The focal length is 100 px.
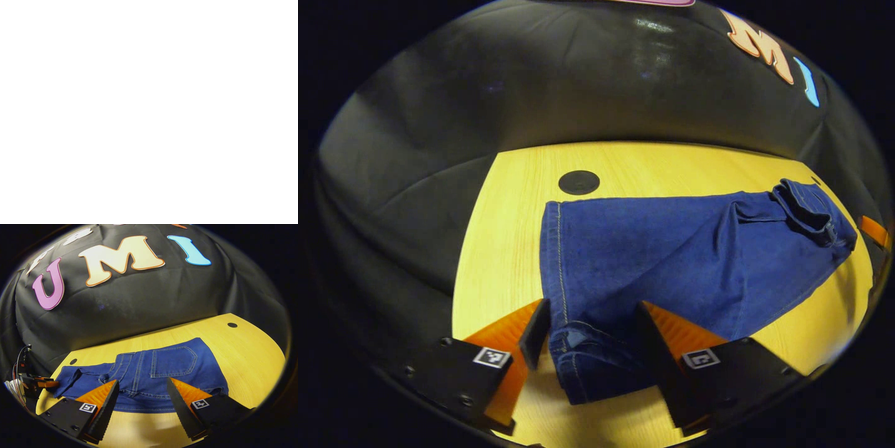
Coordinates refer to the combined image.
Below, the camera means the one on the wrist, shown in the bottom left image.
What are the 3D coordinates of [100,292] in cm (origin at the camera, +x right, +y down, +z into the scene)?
(-20.1, -21.6, 34.8)

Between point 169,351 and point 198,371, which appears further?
point 169,351

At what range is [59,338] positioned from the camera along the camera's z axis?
1.386 ft

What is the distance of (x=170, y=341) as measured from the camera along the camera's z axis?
0.386 m

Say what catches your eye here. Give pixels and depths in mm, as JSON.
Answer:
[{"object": "back pocket", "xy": [173, 360], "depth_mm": 247}, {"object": "jeans", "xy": [159, 370], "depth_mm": 228}, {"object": "waistband", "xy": [143, 405], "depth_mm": 163}]

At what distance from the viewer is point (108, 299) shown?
1.220ft

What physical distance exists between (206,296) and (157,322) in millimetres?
316

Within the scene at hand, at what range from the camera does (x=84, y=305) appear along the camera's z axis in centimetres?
36.0

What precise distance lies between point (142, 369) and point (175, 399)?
0.151 metres

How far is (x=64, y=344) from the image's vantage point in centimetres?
45.8

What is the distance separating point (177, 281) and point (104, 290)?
324 mm

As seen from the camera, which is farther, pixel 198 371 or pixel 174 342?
pixel 174 342

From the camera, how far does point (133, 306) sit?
40.8 centimetres

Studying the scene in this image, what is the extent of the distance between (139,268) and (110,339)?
1.360ft

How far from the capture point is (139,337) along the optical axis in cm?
47.6

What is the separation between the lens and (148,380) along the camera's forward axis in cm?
20.7

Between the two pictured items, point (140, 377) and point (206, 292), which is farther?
point (206, 292)

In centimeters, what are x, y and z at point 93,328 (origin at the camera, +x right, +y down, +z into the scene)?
(-27.2, -4.6, 43.3)
